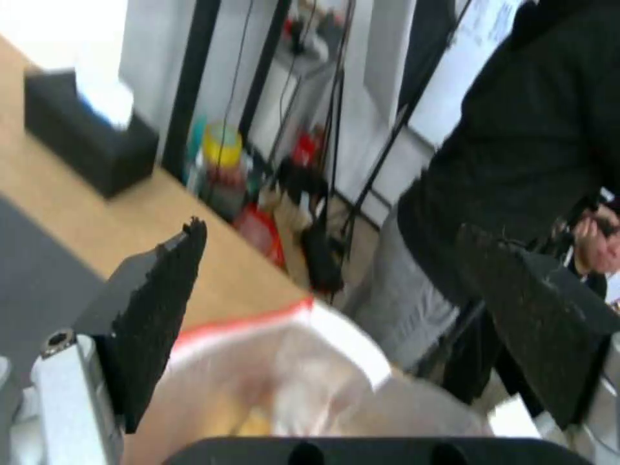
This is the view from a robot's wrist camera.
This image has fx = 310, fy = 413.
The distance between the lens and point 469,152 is 720 mm.
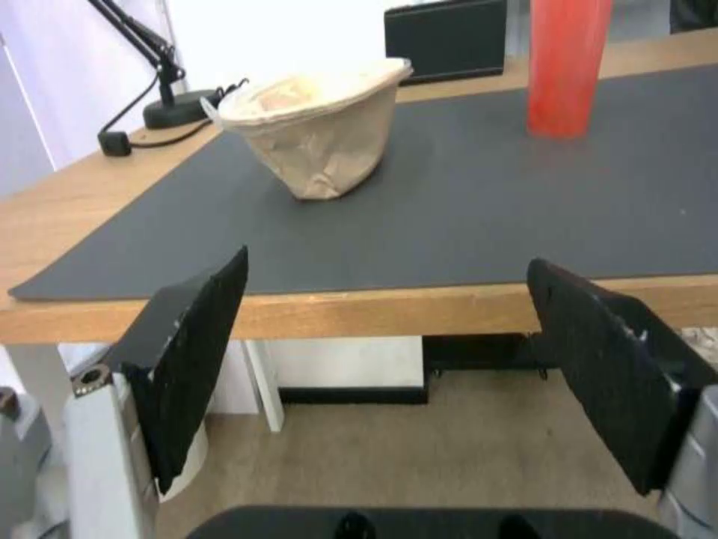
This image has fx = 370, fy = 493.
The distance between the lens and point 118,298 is 244 mm.
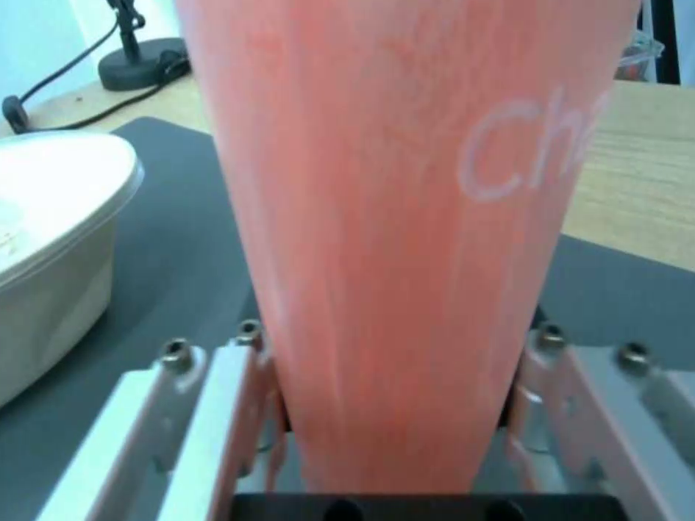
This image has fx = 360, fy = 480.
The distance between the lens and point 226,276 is 215 mm.
